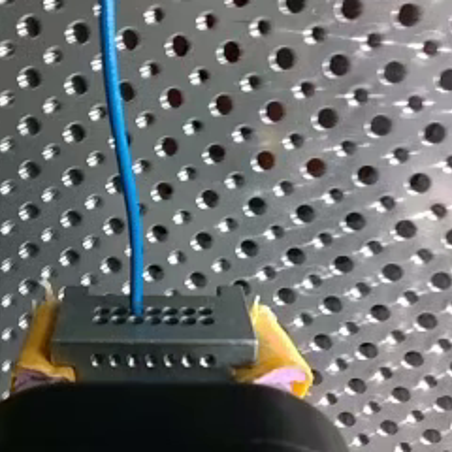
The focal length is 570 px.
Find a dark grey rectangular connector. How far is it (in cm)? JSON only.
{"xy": [191, 338], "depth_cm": 11.0}
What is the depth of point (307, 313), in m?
0.258
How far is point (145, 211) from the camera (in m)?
0.251
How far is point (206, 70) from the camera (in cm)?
22.5
